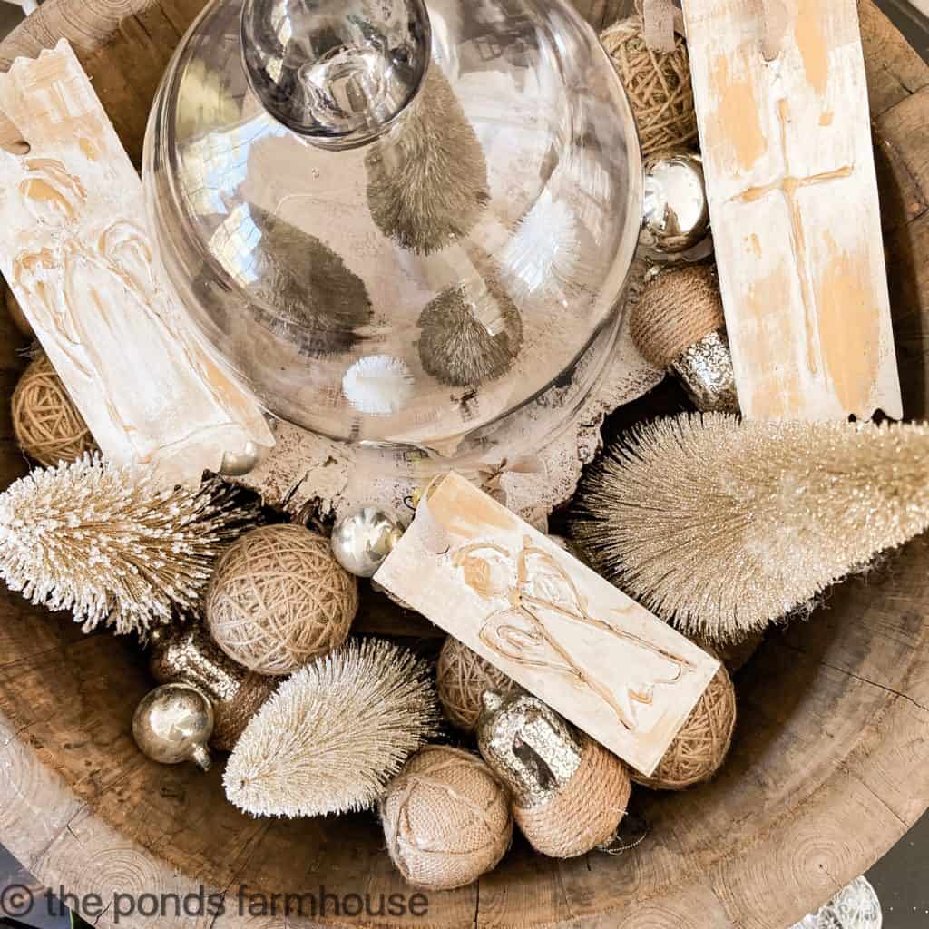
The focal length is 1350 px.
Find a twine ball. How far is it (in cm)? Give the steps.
Position in the image: (278, 601)
Opposite edges: (214, 640), (338, 563)
Apparent size = sqrt((338 - 214)^2 + (640 - 563)^2) = 146 px
Real size ≈ 6.8 cm
Depth = focal length * real size / apparent size = 1350 * 6.8 / 146 = 62.9 cm
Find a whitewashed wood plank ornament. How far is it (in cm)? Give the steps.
Position in the image: (547, 620)
Opposite edges: (414, 523), (684, 721)
Apparent size = sqrt((684 - 414)^2 + (721 - 523)^2) = 335 px
Real size ≈ 15.6 cm
Depth = focal length * real size / apparent size = 1350 * 15.6 / 335 = 62.9 cm
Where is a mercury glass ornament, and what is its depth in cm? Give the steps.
Position in the image: (209, 678)
Opposite edges: (157, 628), (250, 718)
Apparent size = sqrt((250 - 157)^2 + (718 - 628)^2) = 129 px
Real size ≈ 6.4 cm
Depth = focal length * real size / apparent size = 1350 * 6.4 / 129 = 67.0 cm
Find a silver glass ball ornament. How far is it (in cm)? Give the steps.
Position in the image: (674, 203)
Opposite edges: (671, 254), (676, 154)
Apparent size = sqrt((676 - 671)^2 + (254 - 154)^2) = 100 px
Real size ≈ 4.8 cm
Depth = focal length * real size / apparent size = 1350 * 4.8 / 100 = 64.8 cm
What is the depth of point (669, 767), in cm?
63.2
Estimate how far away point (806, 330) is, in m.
0.645
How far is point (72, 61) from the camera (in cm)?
66.3
